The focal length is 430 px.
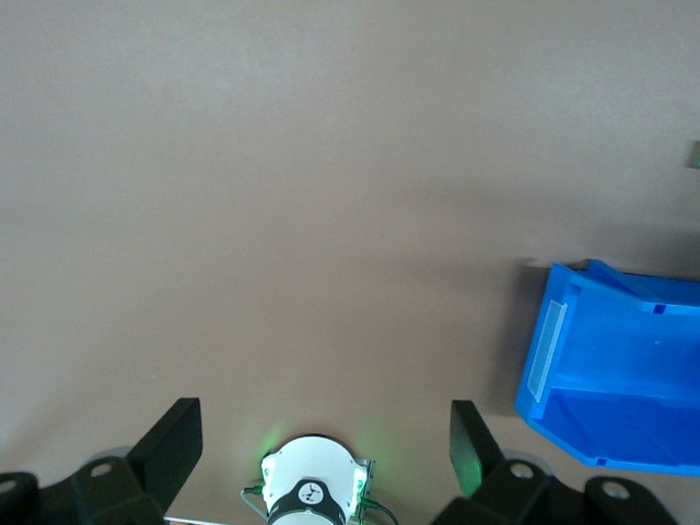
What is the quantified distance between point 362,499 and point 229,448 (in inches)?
9.90

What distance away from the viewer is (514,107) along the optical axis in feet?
1.81

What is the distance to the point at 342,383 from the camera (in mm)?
702

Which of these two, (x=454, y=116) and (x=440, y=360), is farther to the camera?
(x=440, y=360)

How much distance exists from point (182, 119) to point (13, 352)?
19.62 inches

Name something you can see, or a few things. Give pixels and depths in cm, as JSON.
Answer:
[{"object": "blue bin", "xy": [569, 362], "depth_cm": 67.2}]

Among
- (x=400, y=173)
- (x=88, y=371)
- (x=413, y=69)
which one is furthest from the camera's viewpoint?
(x=88, y=371)

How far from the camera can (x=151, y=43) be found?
540 millimetres

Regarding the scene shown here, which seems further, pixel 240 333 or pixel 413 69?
pixel 240 333

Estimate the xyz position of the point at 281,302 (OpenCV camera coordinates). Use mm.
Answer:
(-110, 55, 656)

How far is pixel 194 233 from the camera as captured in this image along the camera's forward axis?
624 mm

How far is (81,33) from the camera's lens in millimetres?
539

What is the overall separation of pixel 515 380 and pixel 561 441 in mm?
120

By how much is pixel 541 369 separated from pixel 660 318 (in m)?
0.21

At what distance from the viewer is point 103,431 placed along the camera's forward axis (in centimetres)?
75.3

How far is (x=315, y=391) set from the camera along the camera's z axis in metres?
0.71

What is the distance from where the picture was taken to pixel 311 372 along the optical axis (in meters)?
0.70

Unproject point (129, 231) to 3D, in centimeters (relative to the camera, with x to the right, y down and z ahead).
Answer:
(-33.2, -5.3, 62.6)
